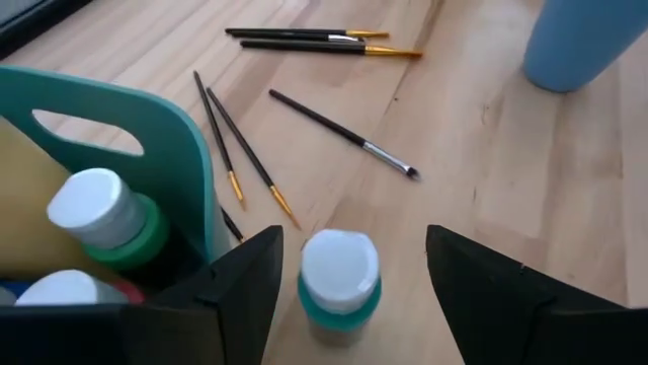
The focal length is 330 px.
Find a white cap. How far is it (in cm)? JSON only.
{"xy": [340, 265], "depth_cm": 11.0}
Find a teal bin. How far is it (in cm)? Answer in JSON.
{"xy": [167, 173], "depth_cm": 15.9}
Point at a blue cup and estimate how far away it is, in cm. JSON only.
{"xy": [585, 30], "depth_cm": 24.0}
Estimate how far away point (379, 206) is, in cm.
23.4
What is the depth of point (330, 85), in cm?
30.3
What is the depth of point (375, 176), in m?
0.25
